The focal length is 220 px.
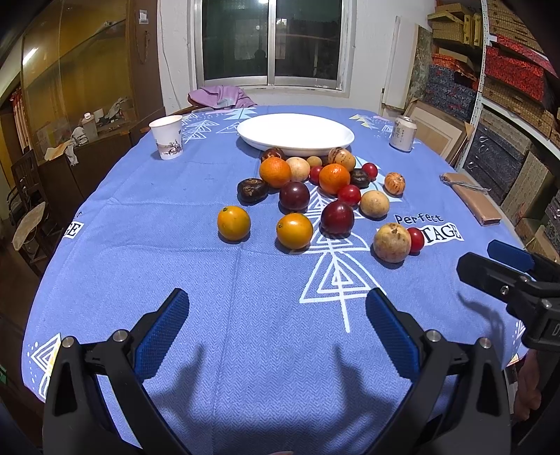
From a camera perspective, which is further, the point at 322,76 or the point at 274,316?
the point at 322,76

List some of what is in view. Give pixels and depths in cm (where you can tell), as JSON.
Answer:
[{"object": "flat brown case", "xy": [471, 198]}, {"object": "drink can", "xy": [403, 134], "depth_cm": 44.4}, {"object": "paper cup", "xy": [167, 137], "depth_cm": 36.6}, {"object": "empty white plate", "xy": [296, 133], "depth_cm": 48.2}]

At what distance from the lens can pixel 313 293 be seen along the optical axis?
19.0cm

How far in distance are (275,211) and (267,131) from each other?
11.74 inches

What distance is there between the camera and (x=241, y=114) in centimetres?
62.1

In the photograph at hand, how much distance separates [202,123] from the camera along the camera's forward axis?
1.876ft

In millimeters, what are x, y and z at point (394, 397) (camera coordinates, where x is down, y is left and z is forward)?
(133, -94, 113)

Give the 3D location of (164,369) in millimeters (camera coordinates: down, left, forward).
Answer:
(113, 92, 131)

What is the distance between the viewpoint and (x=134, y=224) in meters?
0.25

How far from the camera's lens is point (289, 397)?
0.12 meters

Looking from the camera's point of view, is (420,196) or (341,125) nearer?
(420,196)

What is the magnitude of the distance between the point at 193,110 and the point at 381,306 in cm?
140.4

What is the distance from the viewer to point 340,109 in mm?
727

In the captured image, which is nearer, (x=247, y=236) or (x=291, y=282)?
(x=291, y=282)

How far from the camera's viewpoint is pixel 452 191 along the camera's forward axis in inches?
13.71

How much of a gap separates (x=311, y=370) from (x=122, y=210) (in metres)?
0.33

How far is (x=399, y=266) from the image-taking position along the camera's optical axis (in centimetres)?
21.4

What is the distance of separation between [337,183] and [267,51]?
1.53 meters
